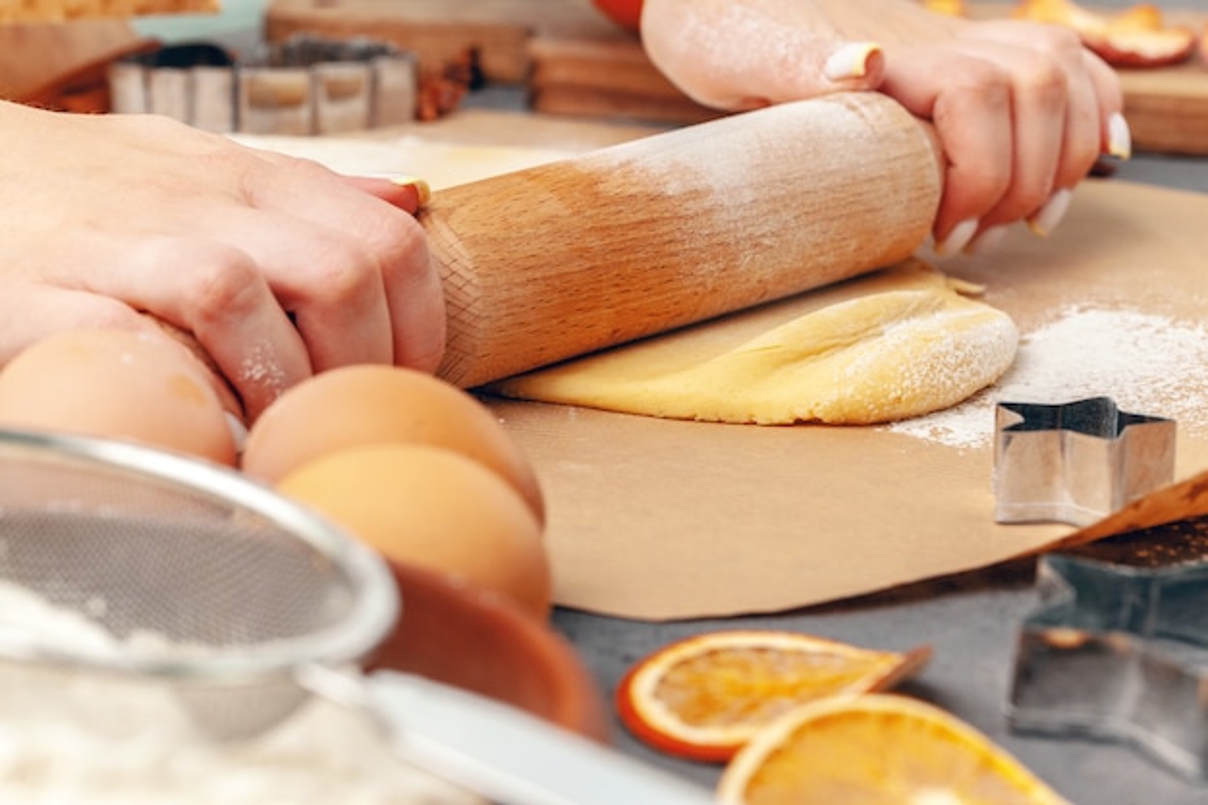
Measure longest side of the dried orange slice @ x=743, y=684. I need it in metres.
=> about 0.070 m
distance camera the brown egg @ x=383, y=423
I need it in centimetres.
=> about 57.5 cm
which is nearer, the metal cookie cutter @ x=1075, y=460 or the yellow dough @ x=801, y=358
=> the metal cookie cutter
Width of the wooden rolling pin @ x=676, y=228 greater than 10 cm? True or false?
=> false
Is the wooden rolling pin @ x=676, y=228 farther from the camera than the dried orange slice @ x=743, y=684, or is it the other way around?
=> the wooden rolling pin
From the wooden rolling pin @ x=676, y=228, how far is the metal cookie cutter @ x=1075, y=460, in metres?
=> about 0.182 m
